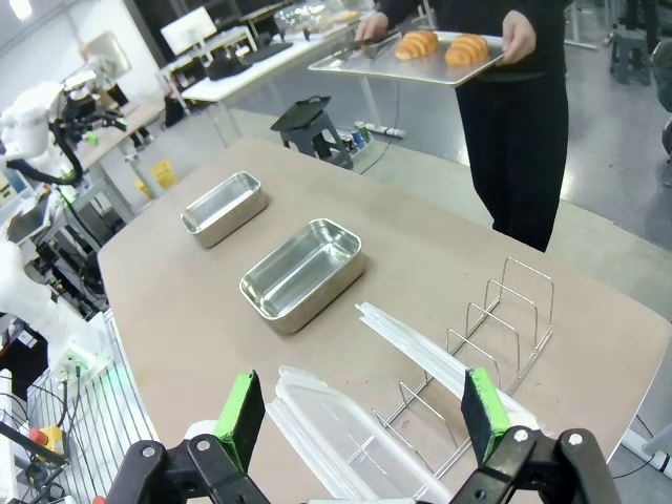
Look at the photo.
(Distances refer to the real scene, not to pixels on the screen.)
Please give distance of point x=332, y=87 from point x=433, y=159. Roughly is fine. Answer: 196 cm
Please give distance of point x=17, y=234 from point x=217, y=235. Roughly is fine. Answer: 228 cm
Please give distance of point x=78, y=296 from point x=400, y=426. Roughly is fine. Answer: 263 cm
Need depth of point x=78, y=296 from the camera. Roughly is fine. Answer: 224 cm
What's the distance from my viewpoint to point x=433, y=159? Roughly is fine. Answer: 226 cm
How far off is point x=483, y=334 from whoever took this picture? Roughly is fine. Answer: 46 cm
